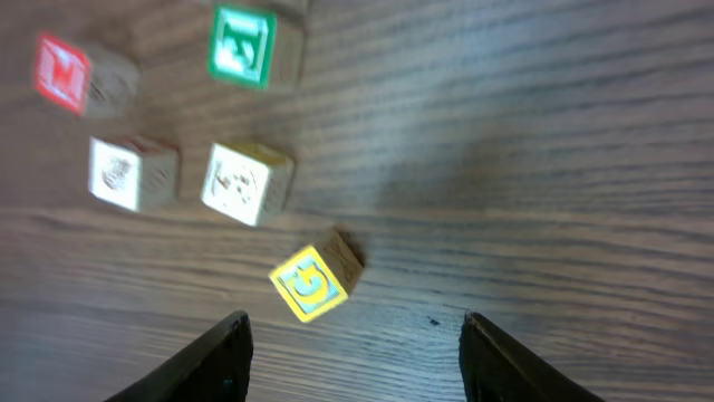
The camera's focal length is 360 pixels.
Suppose a robot drags the white block at pixel (132, 161) a little to the right. Relative to the image, is that toward the centre or away from the centre? -> Toward the centre.
If the photo were cut along a vertical line running between the cube at pixel (316, 278) and the white block at pixel (132, 161), which piece would hold the white block at pixel (132, 161), the right or left one? -> Left.
